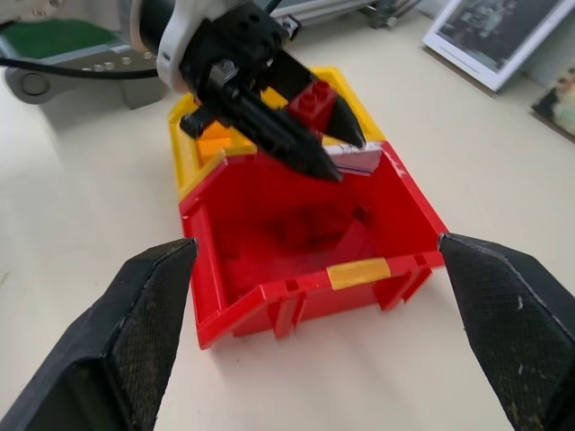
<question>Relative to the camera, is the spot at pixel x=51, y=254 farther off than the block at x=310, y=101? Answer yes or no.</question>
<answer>yes</answer>
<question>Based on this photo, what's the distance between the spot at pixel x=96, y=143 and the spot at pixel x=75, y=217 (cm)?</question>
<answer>9.6 cm</answer>
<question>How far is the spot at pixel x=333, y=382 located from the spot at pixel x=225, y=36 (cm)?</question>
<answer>23.1 cm</answer>
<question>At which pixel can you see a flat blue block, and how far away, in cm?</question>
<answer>not in frame</answer>
